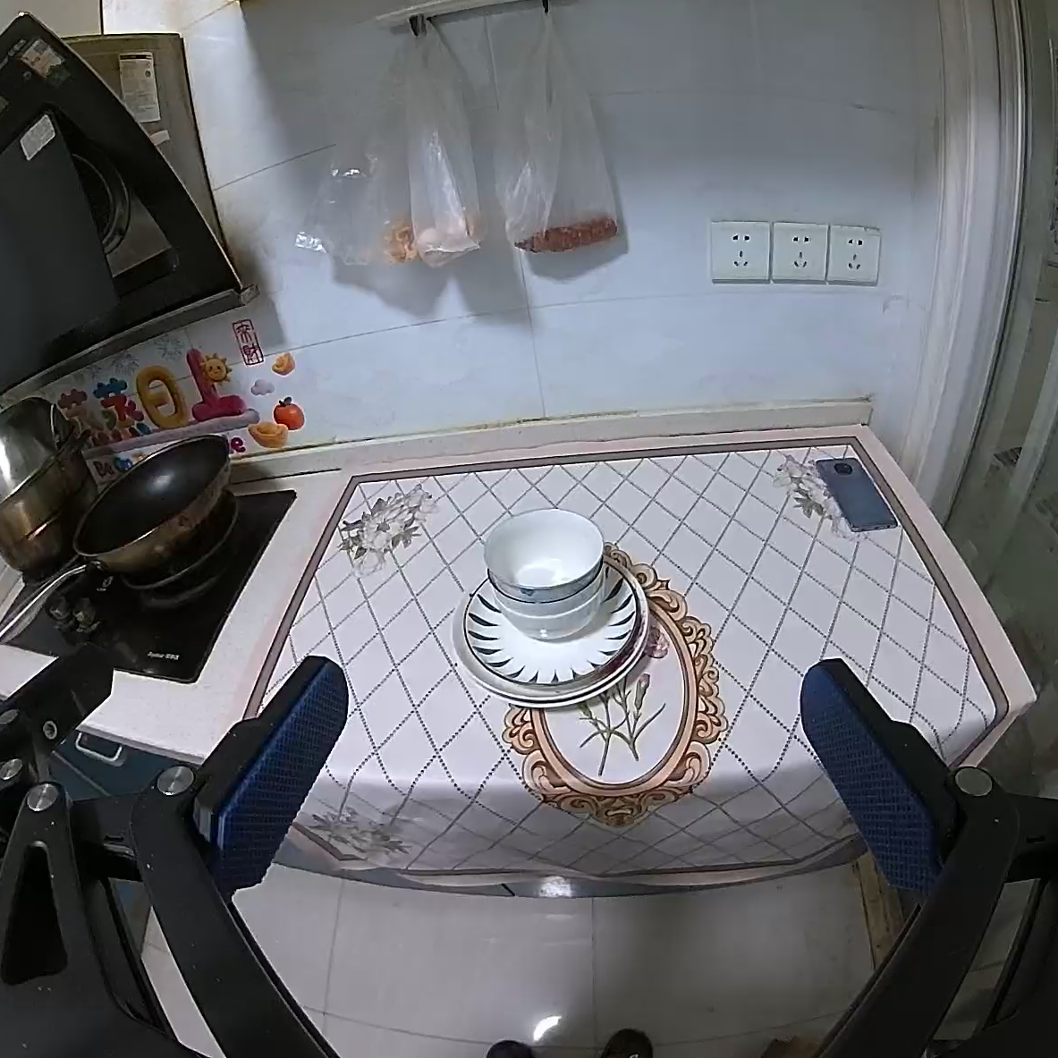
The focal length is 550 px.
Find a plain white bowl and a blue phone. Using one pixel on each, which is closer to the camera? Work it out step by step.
Plain white bowl: at (543, 556), depth ≈ 57.2 cm
Blue phone: at (851, 487), depth ≈ 72.4 cm
Comparison: 57.2 < 72.4
Answer: plain white bowl
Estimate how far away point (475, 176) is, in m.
0.578
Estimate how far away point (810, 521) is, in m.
0.690
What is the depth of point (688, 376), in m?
0.830
